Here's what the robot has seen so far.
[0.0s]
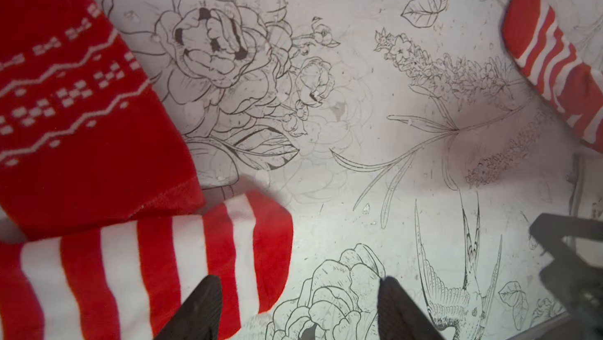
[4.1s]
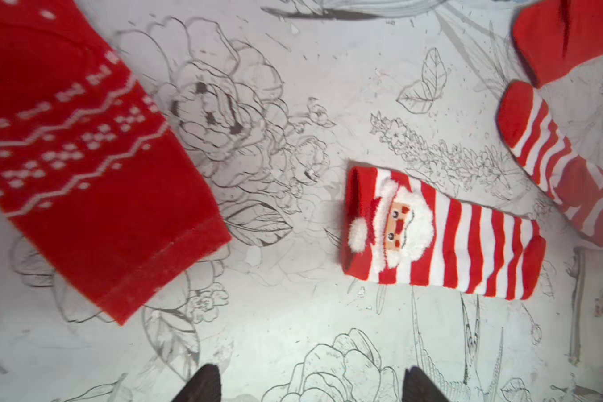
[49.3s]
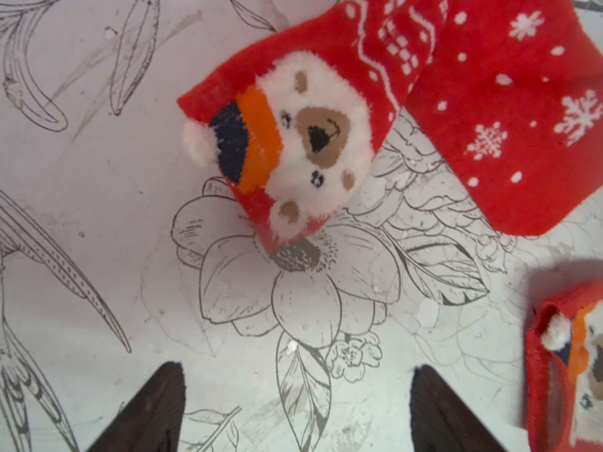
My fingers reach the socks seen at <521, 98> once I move 9.5 centimeters to the right, 4.7 centimeters up and 9.0 centimeters forward.
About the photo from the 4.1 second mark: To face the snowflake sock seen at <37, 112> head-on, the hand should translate 12.9 centimeters to the left and 6.4 centimeters up.
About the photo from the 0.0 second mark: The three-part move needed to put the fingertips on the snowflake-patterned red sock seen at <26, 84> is 12.6 centimeters to the left, 5.0 centimeters up and 6.0 centimeters forward.
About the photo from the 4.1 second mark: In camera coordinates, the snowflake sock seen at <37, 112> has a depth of 14.1 centimeters.
